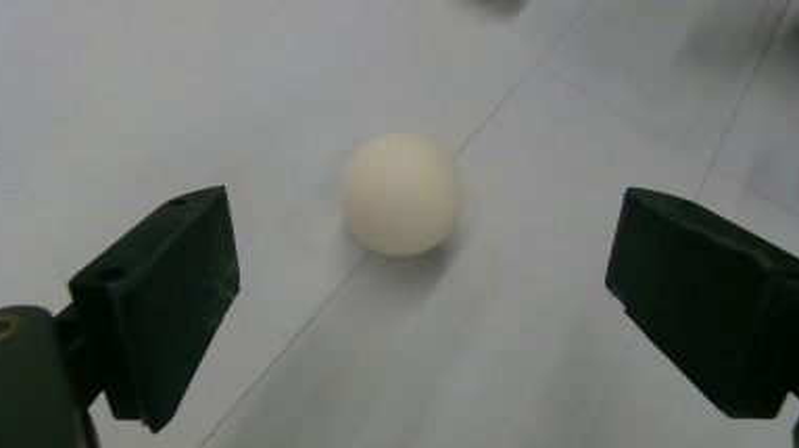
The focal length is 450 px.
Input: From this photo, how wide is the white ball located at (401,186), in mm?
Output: 36
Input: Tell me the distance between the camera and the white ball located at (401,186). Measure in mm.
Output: 132
